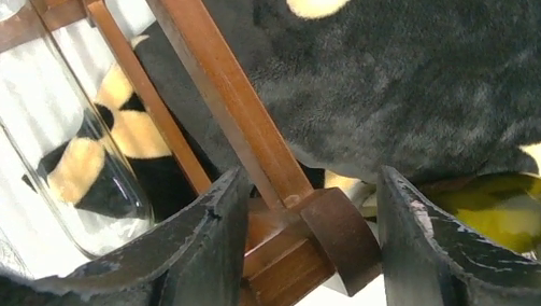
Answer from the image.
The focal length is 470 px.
1. closer to camera: the surface at <299, 68> or the surface at <360, 230>?
(A) the surface at <360, 230>
(B) the surface at <299, 68>
(A) the surface at <360, 230>
2. Along the viewing direction, how far away is the surface at <345, 116>?
(A) 125.9 centimeters
(B) 44.3 centimeters
(C) 26.3 centimeters
(D) 74.7 centimeters
(C) 26.3 centimeters
3. is the surface at <429, 273> nearer to camera compared to the surface at <217, 246>
(A) No
(B) Yes
(B) Yes
4. Quick one: depth of the surface at <526, 186>?
(A) 5.2 centimeters
(B) 8.9 centimeters
(C) 26.0 centimeters
(D) 15.2 centimeters
(C) 26.0 centimeters
5. For this image, determine the depth of the surface at <319, 7>.
(A) 23.6 centimeters
(B) 45.8 centimeters
(A) 23.6 centimeters
